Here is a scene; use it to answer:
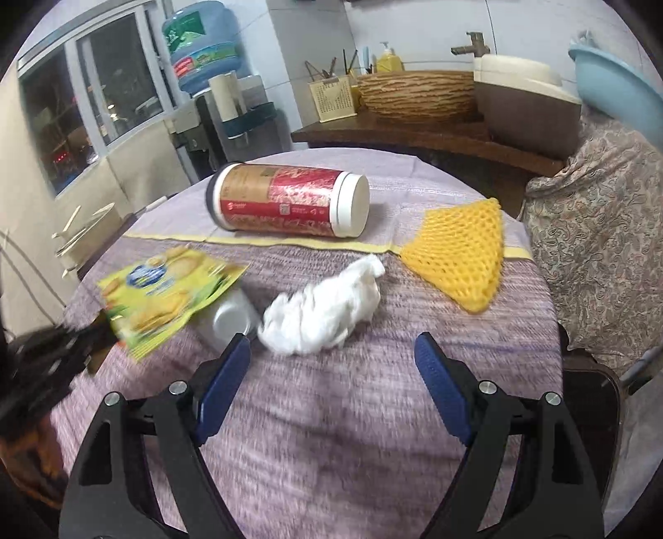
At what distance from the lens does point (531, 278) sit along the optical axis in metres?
0.17

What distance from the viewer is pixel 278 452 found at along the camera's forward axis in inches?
4.85

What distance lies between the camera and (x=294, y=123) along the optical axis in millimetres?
819

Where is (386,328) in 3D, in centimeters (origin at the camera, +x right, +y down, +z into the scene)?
(3.8, 4.3, 17.4)

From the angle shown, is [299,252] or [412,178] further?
[412,178]

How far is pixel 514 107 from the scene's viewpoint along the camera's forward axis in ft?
0.97

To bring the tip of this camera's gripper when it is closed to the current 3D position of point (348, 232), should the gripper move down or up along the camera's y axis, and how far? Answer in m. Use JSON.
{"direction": "up", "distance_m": 0.070}

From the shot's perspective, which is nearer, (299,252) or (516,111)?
(299,252)

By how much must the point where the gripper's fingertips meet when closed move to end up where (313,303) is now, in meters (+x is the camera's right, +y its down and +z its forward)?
(-0.013, -0.014, 0.033)

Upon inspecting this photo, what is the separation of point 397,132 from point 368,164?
0.23m

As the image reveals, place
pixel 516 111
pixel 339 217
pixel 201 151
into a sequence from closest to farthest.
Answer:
pixel 339 217, pixel 516 111, pixel 201 151

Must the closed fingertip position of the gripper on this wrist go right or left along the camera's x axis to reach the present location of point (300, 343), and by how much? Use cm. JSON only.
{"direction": "left", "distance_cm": 2.1}

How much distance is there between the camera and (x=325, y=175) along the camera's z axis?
225 mm

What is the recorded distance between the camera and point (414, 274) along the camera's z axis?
20.4cm

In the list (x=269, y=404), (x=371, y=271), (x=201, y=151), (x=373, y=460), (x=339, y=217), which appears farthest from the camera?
(x=201, y=151)

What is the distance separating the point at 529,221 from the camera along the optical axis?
0.43 metres

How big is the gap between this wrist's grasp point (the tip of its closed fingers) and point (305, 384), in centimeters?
5.2

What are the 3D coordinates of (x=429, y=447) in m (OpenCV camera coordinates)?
(0.055, 0.100, 0.109)

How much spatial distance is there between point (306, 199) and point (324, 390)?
6.29 inches

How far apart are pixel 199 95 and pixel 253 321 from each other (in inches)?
33.60

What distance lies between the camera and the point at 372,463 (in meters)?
0.11

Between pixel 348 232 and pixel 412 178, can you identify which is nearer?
pixel 348 232

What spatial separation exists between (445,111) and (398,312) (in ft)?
1.81

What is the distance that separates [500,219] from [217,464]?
0.926 ft

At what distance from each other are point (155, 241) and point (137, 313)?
0.33 meters

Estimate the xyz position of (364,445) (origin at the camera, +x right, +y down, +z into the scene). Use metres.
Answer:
(0.018, 0.101, 0.119)

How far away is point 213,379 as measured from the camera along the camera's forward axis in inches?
3.02
